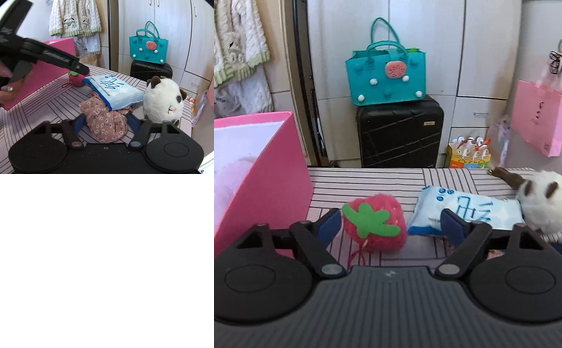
Q1. What's the camera depth reading for the blue-and-white tissue pack located at (115, 91), in centimetres?
A1. I'd say 17 centimeters.

Q2. I need to know which is nearer the camera, the spot at (99, 41) or the bundled pink floral cloth located at (107, 126).
A2. The bundled pink floral cloth located at (107, 126) is in front.

Q3. 20 centimeters — is the white panda plush located at (163, 101) closer than that to the camera? (Y/N)
A3. Y.

Q4. What's the camera's distance to the strawberry plush located at (76, 80), in centimetres?
A4. 22 centimeters or so.

Q5. Give me the range from the camera to the spot at (115, 16). (Unit: centimetres)
A5. It's about 90 centimeters away.

Q6. For this image, determine the depth of the spot at (37, 24). (Unit: centimetres)
A6. Depth: 87 centimeters.

